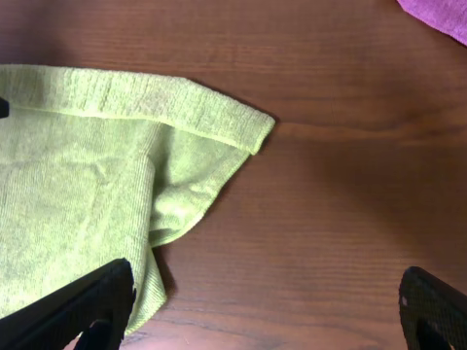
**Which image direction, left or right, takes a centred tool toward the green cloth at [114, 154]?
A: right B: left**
B: left

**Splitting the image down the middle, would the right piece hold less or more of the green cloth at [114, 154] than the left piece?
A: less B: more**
A: less

